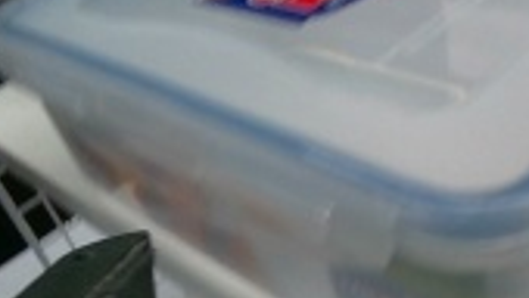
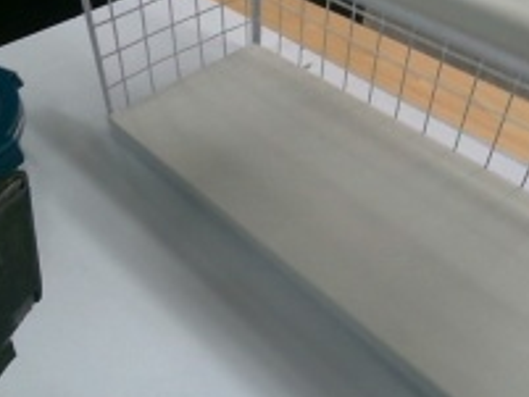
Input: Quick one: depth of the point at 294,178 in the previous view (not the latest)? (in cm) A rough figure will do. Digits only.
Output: 13
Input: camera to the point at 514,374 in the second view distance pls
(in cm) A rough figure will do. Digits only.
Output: 29
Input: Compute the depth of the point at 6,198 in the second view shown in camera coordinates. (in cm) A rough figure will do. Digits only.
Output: 8
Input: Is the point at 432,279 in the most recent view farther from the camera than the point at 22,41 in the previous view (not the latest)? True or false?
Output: true
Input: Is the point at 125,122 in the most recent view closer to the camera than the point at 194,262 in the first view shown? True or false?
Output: false
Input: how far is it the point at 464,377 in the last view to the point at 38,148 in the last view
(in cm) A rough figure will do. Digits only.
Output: 33
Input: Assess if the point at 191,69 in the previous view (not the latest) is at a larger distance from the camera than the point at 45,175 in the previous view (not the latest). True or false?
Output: false
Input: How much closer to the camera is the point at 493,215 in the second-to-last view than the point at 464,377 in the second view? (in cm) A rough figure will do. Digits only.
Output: 18
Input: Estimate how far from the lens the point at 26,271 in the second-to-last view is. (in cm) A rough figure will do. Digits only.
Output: 57
